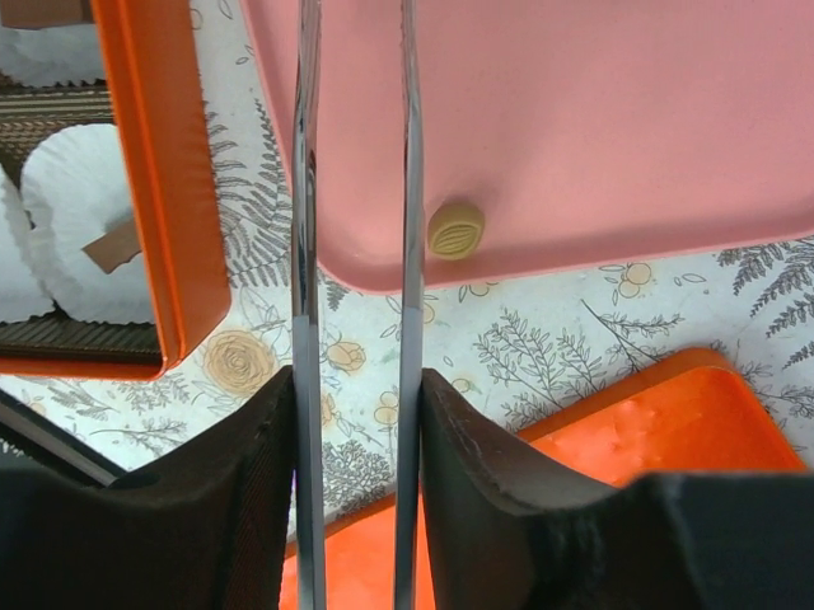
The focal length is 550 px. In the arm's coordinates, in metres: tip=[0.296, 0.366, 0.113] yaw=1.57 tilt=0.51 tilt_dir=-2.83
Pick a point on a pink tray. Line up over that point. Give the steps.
Pink tray: at (655, 127)
Going straight down, the gripper lands at: (402, 262)
Error right in the image: about 0.096 m
Error up in the image: about 0.057 m
Image right, in the arm's axes = (cos(yaw), sin(yaw)) = (cos(1.57), sin(1.57)) = (0.001, 1.000)
Image up, in the arm's axes = (-sin(yaw), cos(yaw)) = (-1.000, 0.001)
Move = error right * image right + error up * image up = 0.096 * (0.001, 1.000) + 0.057 * (-1.000, 0.001) = (-0.057, 0.096) m
Target = tip + move = (0.296, 0.366) + (-0.057, 0.096) = (0.239, 0.462) m
Distance to move = sqrt((-0.057)^2 + 0.096^2) = 0.112 m
Lined up before moving (within 0.02 m)? 0.112 >= 0.02, so no
